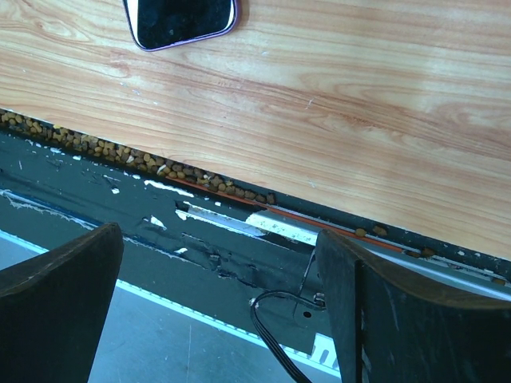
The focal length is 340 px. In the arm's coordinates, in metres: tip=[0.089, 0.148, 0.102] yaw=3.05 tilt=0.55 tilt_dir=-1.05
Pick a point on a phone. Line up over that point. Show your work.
Phone: at (170, 23)
Going straight down, the gripper lands at: (269, 161)
Error right in the picture ~ -0.059 m
Error up in the picture ~ 0.085 m
Picture right, in the arm's axes = (cos(yaw), sin(yaw)) = (cos(3.05), sin(3.05)) = (-0.996, 0.091)
Picture up, in the arm's axes = (-sin(yaw), cos(yaw)) = (-0.091, -0.996)
Move = error right * picture right + error up * picture up = -0.059 * (-0.996, 0.091) + 0.085 * (-0.091, -0.996) = (0.051, -0.090) m
Goal = tip + move = (0.089, 0.148) + (0.051, -0.090) = (0.140, 0.058) m
Distance to move = sqrt(0.051**2 + (-0.090)**2) = 0.103 m
Lined up to begin with (within 0.02 m)? 0.103 >= 0.02, so no
